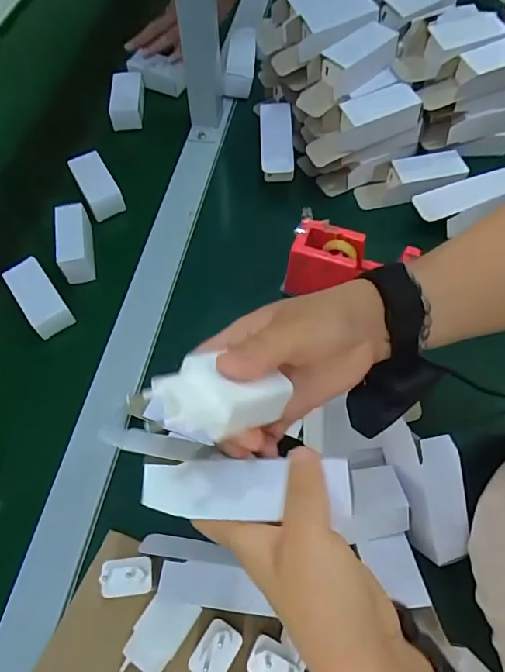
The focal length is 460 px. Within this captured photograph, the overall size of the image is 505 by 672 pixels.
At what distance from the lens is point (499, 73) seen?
544 millimetres

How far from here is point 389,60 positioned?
572mm

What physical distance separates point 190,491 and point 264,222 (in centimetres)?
49.8

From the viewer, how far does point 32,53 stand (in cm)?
80.7

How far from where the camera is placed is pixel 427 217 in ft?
1.85

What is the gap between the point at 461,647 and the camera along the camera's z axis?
1.173 feet

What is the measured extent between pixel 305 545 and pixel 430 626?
0.829 ft

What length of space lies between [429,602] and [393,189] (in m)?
0.46

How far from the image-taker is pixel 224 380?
21.7 cm

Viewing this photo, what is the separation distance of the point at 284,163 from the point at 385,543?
17.89 inches

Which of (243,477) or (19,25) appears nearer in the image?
(243,477)

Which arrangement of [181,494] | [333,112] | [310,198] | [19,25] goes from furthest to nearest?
[19,25]
[310,198]
[333,112]
[181,494]

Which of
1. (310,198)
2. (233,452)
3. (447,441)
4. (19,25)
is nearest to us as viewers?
(233,452)

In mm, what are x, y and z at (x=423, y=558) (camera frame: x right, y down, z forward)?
(142, 186, 383)

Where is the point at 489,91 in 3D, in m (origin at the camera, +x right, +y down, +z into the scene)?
(0.279, -0.289, 0.568)

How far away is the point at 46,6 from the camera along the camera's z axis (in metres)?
0.76

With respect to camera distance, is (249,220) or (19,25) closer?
(249,220)

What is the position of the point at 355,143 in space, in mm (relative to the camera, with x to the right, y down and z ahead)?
(123, -231, 568)

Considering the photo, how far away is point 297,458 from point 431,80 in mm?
549

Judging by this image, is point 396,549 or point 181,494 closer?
point 181,494

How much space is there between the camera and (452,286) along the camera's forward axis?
32.1cm

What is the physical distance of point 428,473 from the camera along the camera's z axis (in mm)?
372

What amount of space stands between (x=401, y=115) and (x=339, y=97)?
76mm
